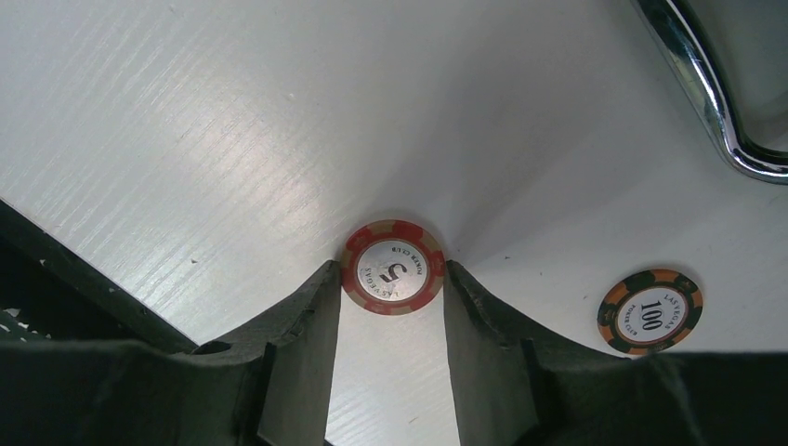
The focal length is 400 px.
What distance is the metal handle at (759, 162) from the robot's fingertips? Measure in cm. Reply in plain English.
The gap between the jaw tips and the metal handle at (759, 162) is about 12.4 centimeters.
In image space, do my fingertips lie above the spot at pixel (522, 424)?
Yes.
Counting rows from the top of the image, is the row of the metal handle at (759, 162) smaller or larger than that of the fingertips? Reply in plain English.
The row number is smaller for the metal handle at (759, 162).
